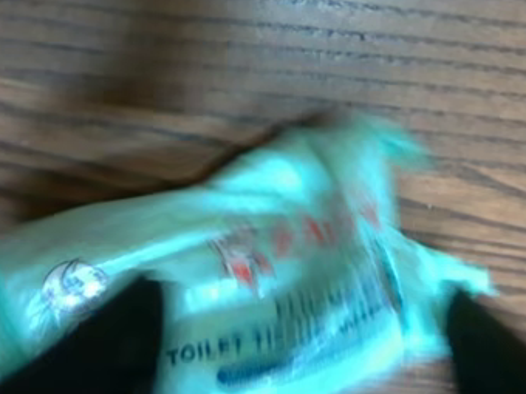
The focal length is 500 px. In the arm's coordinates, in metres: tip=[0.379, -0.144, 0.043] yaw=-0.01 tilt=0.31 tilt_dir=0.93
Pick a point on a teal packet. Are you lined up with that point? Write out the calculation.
Teal packet: pixel (307, 294)
Where the gripper would land: (279, 242)
Error right in the picture ~ 0.006 m
Error up in the picture ~ -0.011 m
Picture right, in the arm's axes = (cos(yaw), sin(yaw)) = (cos(-0.01), sin(-0.01)) = (1.000, -0.010)
Picture up, in the arm's axes = (-sin(yaw), cos(yaw)) = (0.010, 1.000)
Move = error right * picture right + error up * picture up = 0.006 * (1.000, -0.010) + (-0.011) * (0.010, 1.000) = (0.006, -0.011) m
Target = tip + move = (0.379, -0.144) + (0.006, -0.011) = (0.385, -0.155) m
Distance to move = sqrt(0.006**2 + (-0.011)**2) = 0.013 m
Lined up (within 0.02 m)? 0.013 < 0.02, so yes
